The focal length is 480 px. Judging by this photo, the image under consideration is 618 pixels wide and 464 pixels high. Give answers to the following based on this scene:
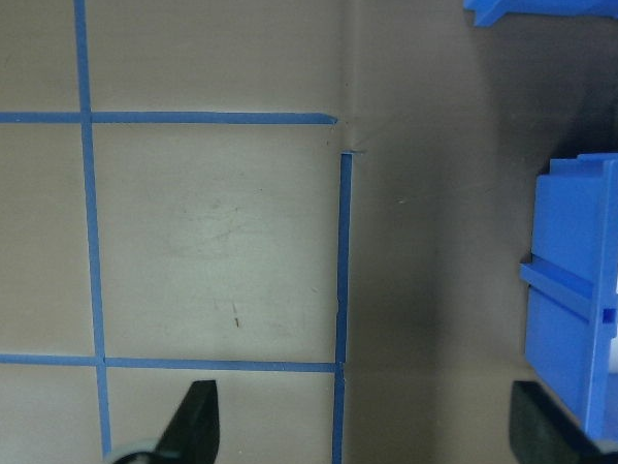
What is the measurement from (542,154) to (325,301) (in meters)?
0.240

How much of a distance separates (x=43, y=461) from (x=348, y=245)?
395mm

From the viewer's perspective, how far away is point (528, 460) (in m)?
0.126

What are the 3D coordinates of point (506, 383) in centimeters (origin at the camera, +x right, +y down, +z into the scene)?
(19.3, 14.9, 46.3)

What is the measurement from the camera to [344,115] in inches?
17.03

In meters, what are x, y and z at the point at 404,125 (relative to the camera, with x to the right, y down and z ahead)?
(0.087, -0.096, 0.431)

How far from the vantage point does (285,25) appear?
1.390 feet

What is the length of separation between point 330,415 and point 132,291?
232mm

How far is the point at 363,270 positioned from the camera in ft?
1.486

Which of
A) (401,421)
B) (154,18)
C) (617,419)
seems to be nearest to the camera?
(617,419)

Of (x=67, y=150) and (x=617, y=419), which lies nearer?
(x=617, y=419)

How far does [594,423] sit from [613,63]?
0.986 feet

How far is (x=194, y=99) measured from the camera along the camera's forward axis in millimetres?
438

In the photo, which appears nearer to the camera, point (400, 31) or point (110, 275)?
point (400, 31)

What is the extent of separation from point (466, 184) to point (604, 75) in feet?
0.488

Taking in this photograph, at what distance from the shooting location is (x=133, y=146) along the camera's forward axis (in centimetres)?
44.7

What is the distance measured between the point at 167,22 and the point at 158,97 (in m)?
0.066

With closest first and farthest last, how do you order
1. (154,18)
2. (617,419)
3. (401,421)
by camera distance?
(617,419) < (154,18) < (401,421)

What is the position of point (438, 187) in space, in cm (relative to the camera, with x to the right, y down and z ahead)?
(11.9, -4.1, 43.8)

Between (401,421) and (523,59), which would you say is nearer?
(523,59)

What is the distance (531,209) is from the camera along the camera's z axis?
43.6 centimetres

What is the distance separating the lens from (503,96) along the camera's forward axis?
42.3 cm

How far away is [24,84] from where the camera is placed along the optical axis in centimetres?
44.4
